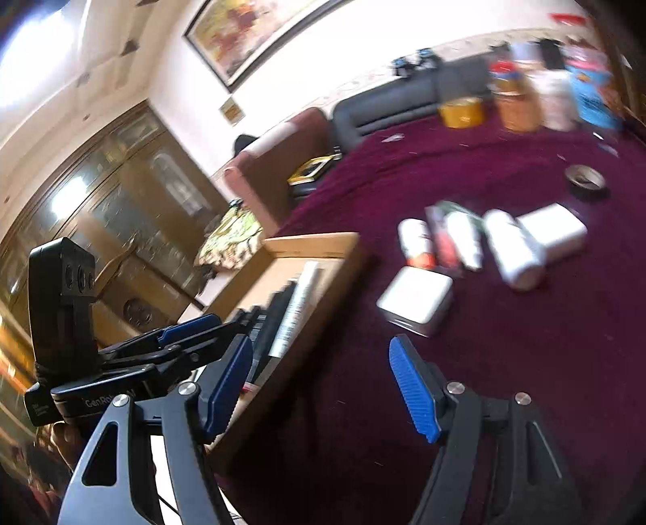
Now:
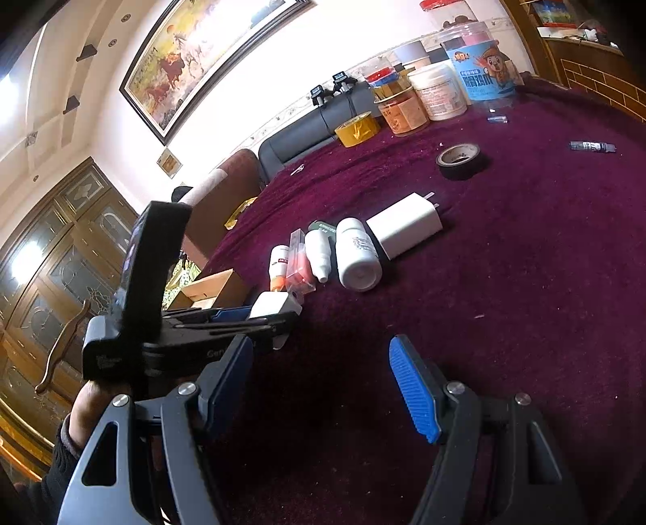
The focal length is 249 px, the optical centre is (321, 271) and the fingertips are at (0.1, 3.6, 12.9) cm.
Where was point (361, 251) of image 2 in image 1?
[530, 252]
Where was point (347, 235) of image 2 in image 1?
[511, 231]
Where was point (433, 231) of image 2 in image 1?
[580, 248]
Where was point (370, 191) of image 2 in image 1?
[502, 186]
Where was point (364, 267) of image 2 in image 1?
[534, 269]
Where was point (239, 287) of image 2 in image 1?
[359, 254]
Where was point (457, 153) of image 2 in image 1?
[582, 174]
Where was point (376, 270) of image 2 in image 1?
[537, 273]
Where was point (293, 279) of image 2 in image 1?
[443, 261]
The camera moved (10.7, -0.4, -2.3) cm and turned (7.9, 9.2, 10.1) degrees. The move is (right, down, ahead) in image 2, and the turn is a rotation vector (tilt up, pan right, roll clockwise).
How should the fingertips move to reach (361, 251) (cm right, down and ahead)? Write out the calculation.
Same point in image 1: (530, 252)
Lens distortion: too large to triangulate
Depth by eye: about 19.3 cm
Right of the camera = (x - centre x) * depth / focal length = (361 - 321) * 19.3 / 249 = 3.1 cm
Down from the camera = (y - centre y) * depth / focal length = (251 - 271) * 19.3 / 249 = -1.6 cm
Offset = (right, down, depth) - fingertips = (3.1, -1.6, 19.3) - (0.1, 3.6, 12.9) = (3.0, -5.2, 6.4) cm
Between the fingers? no
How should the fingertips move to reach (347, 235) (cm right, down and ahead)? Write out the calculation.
Same point in image 1: (511, 231)
Lens distortion: too large to triangulate
Depth by eye: about 22.1 cm
Right of the camera = (x - centre x) * depth / focal length = (347 - 321) * 22.1 / 249 = 2.3 cm
Down from the camera = (y - centre y) * depth / focal length = (235 - 271) * 22.1 / 249 = -3.2 cm
Offset = (right, down, depth) - fingertips = (2.3, -3.2, 22.1) - (0.1, 3.6, 12.9) = (2.2, -6.8, 9.2) cm
Between the fingers? no
